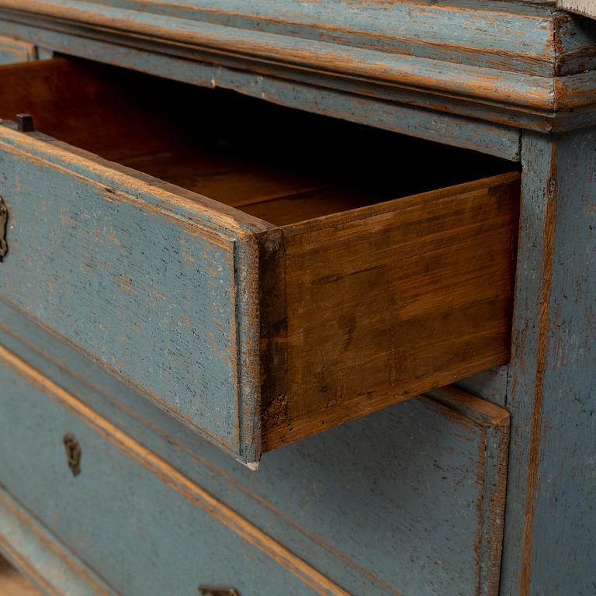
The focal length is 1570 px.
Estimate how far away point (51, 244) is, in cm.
117.4
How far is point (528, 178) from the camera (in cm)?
107.2
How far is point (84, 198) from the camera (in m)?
1.108
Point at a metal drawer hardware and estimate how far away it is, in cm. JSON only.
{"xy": [73, 452], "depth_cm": 173.4}
